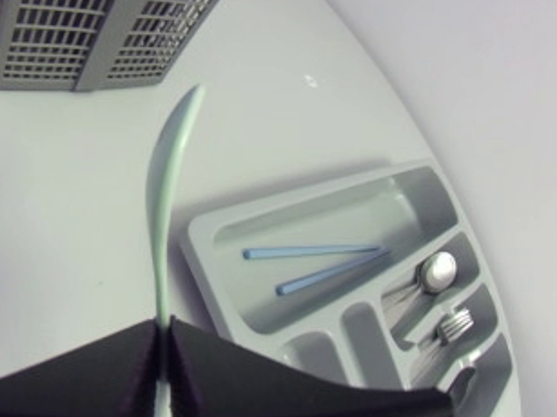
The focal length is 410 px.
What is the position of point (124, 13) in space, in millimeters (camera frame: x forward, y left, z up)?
(217, 87, 120)

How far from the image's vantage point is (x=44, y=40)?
206 millimetres

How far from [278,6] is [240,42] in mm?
177

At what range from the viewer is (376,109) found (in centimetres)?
59.3

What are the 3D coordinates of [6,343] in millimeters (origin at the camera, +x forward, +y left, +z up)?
(167, 134, -70)

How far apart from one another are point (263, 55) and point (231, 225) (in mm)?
275

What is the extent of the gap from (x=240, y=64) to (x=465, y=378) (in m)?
0.44

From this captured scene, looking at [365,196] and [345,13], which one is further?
[345,13]

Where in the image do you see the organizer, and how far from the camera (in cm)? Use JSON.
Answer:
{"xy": [229, 225], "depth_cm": 25.7}

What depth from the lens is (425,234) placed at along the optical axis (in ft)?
1.58

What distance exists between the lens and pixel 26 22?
0.19m

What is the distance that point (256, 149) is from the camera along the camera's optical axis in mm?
364

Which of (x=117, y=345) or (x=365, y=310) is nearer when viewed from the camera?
(x=117, y=345)

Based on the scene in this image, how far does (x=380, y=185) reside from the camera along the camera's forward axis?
416 mm

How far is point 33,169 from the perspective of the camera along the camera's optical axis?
0.22 m

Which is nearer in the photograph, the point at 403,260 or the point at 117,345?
the point at 117,345

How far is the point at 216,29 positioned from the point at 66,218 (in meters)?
0.29

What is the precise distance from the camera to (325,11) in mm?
690
